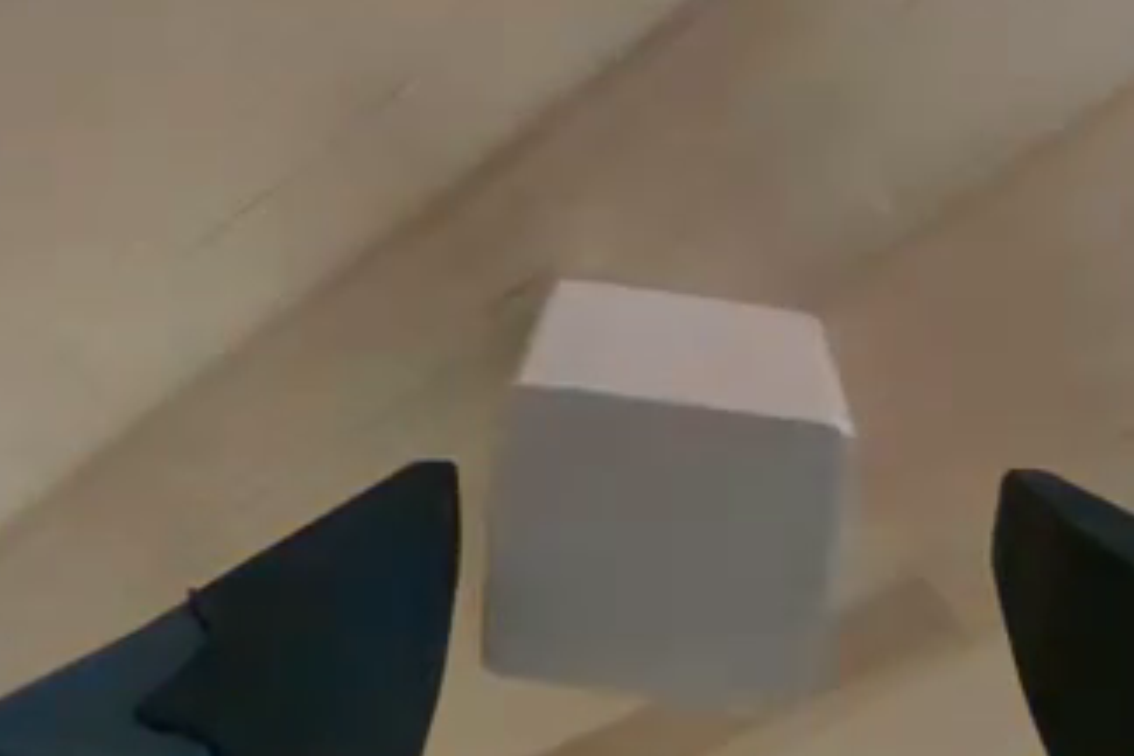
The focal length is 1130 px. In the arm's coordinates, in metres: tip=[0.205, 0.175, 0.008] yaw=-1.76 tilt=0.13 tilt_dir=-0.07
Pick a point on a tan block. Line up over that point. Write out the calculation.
Tan block: at (659, 488)
Where the gripper would land: (731, 519)
Offset right in the image ≈ -0.007 m
Offset up in the image ≈ 0.008 m
Image right, in the arm's axes = (cos(yaw), sin(yaw)) = (cos(-1.76), sin(-1.76)) = (-0.188, -0.982)
Image up, in the arm's axes = (-sin(yaw), cos(yaw)) = (0.982, -0.188)
Move = offset right · image right + offset up · image up = -0.007 · (-0.188, -0.982) + 0.008 · (0.982, -0.188) = (0.009, 0.005) m
Target = tip + move = (0.205, 0.175) + (0.009, 0.005) = (0.214, 0.180) m
Length of the move = √(0.009² + 0.005²) = 0.010 m
Lined up to begin with (within 0.02 m)? 0.010 < 0.02, so yes
